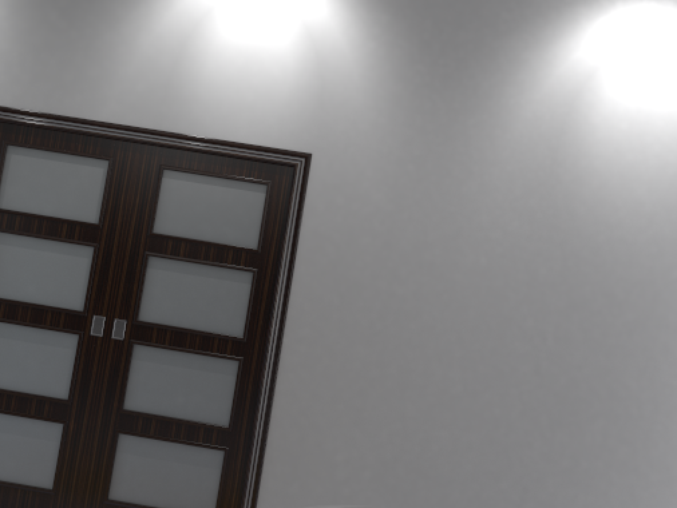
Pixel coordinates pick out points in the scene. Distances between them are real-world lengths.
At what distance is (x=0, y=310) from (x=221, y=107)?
1.53 m

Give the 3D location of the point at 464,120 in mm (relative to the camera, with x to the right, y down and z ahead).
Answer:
(638, -676, 6019)

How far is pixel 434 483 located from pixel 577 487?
70cm

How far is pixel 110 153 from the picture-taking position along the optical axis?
6.01 metres

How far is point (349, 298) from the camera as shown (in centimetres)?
598

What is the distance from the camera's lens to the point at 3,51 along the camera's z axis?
600cm

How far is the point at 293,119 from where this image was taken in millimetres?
6008

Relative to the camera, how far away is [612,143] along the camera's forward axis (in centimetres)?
602

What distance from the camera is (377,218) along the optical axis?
5998 mm

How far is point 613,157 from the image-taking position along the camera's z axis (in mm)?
6020

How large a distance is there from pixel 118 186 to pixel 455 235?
1728 mm

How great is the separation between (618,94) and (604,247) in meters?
0.78

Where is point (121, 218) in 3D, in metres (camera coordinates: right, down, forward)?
(-1.11, -0.18, 6.00)

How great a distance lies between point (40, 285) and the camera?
19.7 ft

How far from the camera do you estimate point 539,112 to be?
6.02 metres

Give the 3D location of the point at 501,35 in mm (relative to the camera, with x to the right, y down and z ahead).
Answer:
(826, -1114, 6034)

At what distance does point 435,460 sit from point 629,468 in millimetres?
943

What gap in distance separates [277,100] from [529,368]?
1.83 meters
